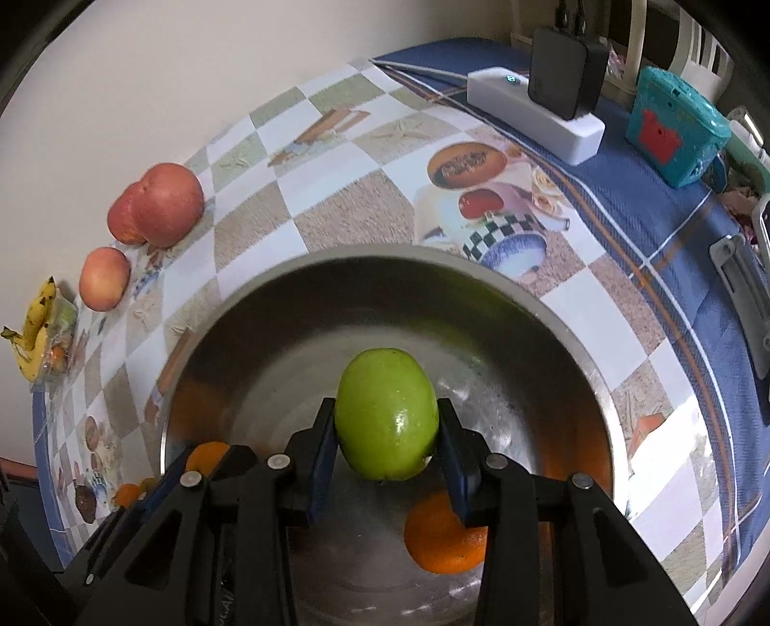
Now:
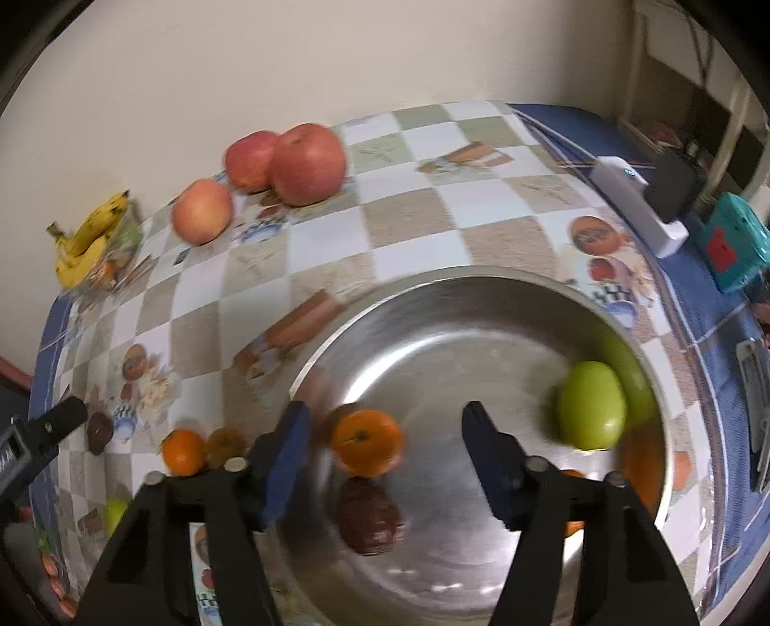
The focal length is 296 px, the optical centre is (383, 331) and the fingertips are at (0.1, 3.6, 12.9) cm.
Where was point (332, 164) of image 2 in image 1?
[178, 198]
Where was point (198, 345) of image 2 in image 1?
[124, 405]
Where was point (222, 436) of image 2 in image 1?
[145, 485]
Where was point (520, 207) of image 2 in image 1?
[366, 165]
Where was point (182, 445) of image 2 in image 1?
[123, 498]
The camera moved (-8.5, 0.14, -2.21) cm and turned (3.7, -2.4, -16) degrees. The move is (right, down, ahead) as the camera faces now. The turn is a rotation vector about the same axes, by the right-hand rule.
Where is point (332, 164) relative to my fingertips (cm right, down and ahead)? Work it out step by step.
In image 1: (178, 198)
Lens distortion: too large to triangulate
Depth ~ 22.4 cm
Right of the camera ~ -4.4 cm
Down from the camera ~ -14.4 cm
Offset = (right, down, depth) - fingertips = (-4.4, -14.4, 22.4) - (0.1, 3.6, 12.9) = (-4.5, -18.0, 9.5) cm
Would closing now pinch that exact spot? no
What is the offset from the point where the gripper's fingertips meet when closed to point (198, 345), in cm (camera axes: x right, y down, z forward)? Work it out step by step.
In image 1: (124, 405)
Lens distortion: too large to triangulate
Depth ~ 21.2 cm
Right of the camera ~ -15.5 cm
Down from the camera ~ 1.2 cm
Offset = (right, down, depth) - fingertips = (-15.5, 1.2, 21.2) - (0.1, 3.6, 12.9) = (-15.6, -2.4, 8.3) cm
Would closing now pinch that exact spot? no
